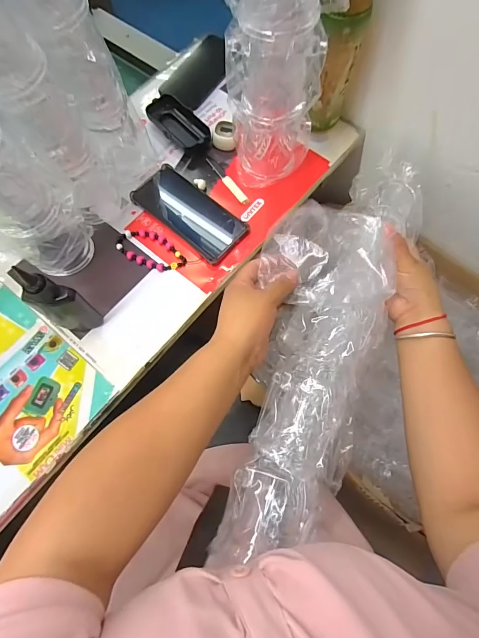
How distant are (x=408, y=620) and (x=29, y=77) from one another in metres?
0.507

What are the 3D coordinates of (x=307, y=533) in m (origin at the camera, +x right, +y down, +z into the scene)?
(0.061, 0.192, 0.318)

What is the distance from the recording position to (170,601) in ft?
0.753

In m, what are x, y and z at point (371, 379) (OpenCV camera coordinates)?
(0.240, 0.109, 0.646)

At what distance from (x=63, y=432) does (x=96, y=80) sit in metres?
0.406

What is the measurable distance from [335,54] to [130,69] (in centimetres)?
38.4

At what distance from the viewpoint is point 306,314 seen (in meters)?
0.401

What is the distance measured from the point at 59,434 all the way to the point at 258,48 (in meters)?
0.479

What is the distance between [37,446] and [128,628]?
0.833 feet

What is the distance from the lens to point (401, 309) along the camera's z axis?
1.401ft

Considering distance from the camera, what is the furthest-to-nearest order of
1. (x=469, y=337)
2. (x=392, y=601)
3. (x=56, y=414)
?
(x=469, y=337), (x=56, y=414), (x=392, y=601)

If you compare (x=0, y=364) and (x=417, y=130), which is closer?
(x=0, y=364)

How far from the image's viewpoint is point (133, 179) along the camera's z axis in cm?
52.3

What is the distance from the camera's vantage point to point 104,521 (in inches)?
9.66

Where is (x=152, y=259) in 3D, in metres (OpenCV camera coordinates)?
(-0.118, -0.081, 0.482)

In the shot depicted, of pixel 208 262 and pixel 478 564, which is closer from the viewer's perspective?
pixel 478 564

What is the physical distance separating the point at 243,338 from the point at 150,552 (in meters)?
0.257

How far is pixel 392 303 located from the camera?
0.437 m

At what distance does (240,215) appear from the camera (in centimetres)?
50.8

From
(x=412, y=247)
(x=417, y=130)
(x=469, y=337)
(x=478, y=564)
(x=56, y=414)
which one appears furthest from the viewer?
(x=469, y=337)

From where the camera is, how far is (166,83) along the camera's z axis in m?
0.586

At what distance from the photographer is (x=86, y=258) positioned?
491 mm

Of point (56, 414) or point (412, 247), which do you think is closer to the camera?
point (56, 414)
